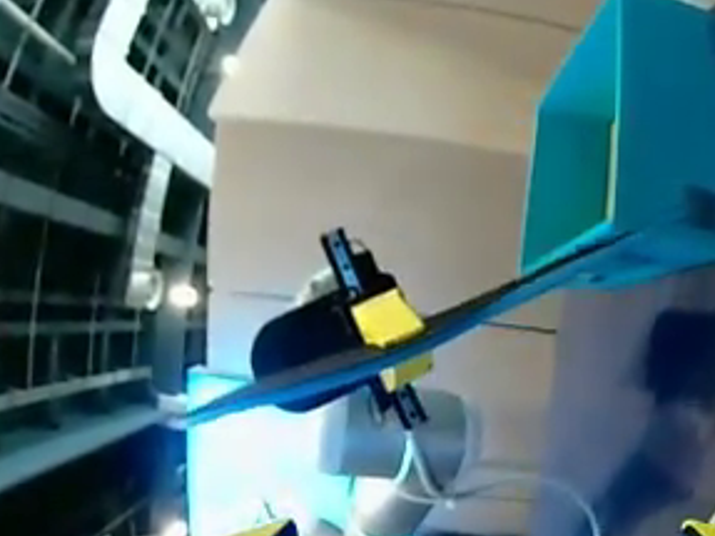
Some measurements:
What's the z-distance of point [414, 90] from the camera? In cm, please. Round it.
About 187 centimeters.
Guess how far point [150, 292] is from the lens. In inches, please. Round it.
Looks like 263 inches.
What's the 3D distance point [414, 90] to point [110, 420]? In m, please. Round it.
Estimated: 6.09 meters.
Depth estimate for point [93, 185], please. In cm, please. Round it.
Depth: 570 centimeters.
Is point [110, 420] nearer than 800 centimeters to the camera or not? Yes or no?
yes
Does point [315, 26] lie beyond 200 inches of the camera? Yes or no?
no
